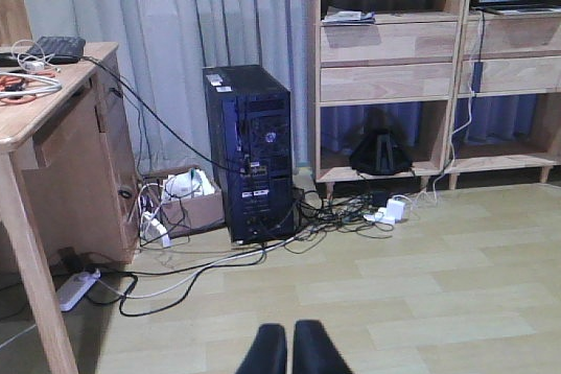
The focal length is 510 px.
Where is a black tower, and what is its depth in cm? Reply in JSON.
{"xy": [247, 101], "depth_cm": 175.6}
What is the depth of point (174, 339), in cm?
153.7
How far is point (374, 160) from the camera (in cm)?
232.2
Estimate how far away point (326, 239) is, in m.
2.06
